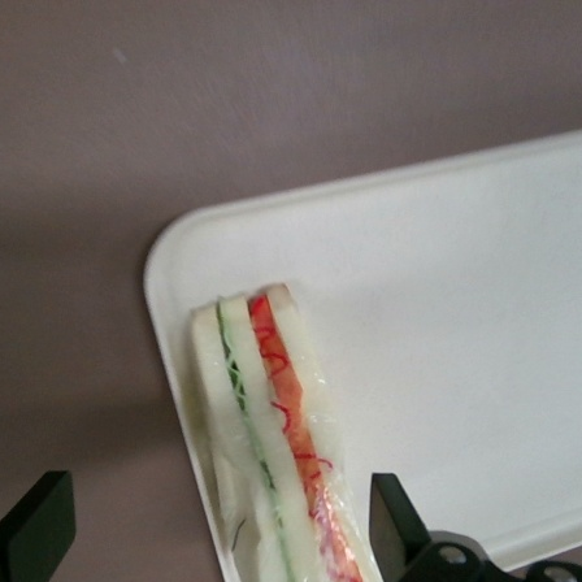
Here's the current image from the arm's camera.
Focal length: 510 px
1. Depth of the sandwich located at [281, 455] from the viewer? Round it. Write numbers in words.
nine inches
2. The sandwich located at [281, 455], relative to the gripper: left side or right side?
right
